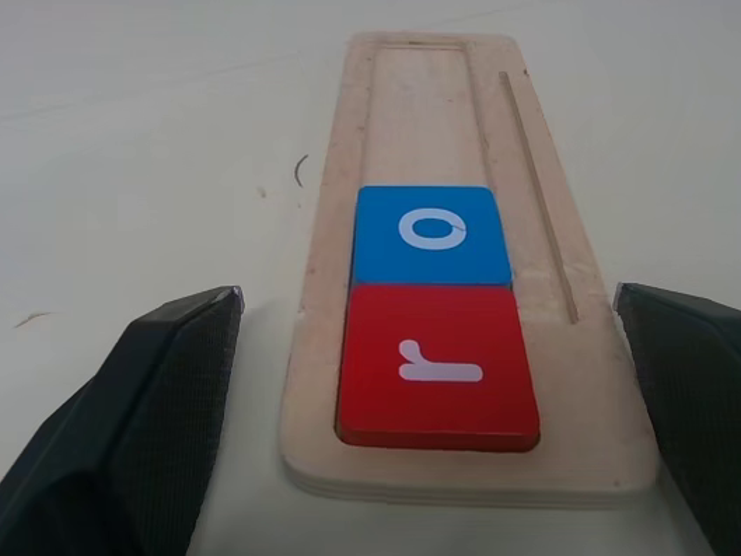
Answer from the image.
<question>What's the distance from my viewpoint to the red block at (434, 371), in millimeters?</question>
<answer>94 millimeters</answer>
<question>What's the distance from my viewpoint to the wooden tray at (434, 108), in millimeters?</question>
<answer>169 millimeters</answer>
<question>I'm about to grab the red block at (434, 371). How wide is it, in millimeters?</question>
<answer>32 millimeters</answer>
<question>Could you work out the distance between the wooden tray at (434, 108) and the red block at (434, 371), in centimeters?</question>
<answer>9.9 centimeters</answer>
